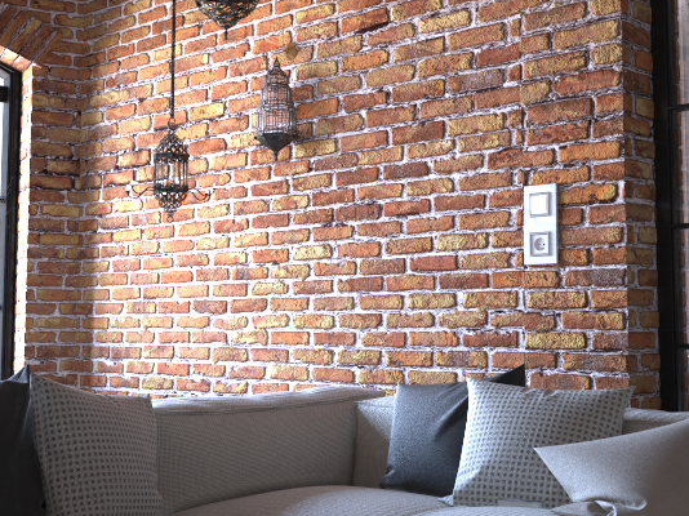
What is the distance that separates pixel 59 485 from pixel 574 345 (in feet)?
5.43

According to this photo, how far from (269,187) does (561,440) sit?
6.47ft

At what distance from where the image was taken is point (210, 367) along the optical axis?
478 centimetres

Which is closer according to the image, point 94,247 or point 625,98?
point 625,98

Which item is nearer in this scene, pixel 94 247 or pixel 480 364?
pixel 480 364

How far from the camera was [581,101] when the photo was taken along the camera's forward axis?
3588 millimetres

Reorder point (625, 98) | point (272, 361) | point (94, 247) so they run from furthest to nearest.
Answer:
point (94, 247) > point (272, 361) > point (625, 98)

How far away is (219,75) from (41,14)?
46.8 inches

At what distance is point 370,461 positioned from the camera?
144 inches

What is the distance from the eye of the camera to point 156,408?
325 cm

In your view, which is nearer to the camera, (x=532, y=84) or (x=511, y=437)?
(x=511, y=437)

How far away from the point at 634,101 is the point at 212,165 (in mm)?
1956

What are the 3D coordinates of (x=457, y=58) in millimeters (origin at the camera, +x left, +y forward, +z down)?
(-392, 3943, -692)

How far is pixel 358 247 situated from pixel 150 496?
1.59m

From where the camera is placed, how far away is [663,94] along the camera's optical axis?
360cm

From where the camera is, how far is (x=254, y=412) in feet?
11.4

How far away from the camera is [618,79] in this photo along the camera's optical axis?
3500 mm

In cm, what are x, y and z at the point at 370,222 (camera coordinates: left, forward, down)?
(-10, 420, -13)

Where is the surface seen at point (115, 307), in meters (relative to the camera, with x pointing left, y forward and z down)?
(1.04, 5.26, 0.23)

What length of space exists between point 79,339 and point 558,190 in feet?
8.91

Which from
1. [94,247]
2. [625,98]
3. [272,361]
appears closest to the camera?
[625,98]

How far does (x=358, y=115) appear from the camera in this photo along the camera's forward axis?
426 centimetres

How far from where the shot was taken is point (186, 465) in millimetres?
3231
